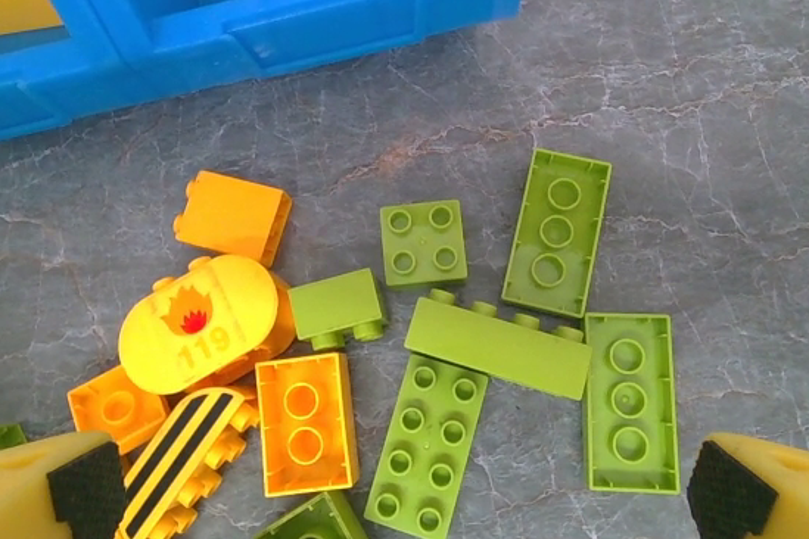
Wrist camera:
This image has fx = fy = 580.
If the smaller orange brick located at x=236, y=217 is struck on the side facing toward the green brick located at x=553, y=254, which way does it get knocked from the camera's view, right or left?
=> left
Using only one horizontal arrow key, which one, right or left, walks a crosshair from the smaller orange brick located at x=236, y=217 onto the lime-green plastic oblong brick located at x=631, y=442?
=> right
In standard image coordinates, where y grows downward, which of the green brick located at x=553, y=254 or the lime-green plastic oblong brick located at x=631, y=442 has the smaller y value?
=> the green brick
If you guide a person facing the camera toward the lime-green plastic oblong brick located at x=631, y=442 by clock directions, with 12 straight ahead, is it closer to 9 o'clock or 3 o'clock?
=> 9 o'clock
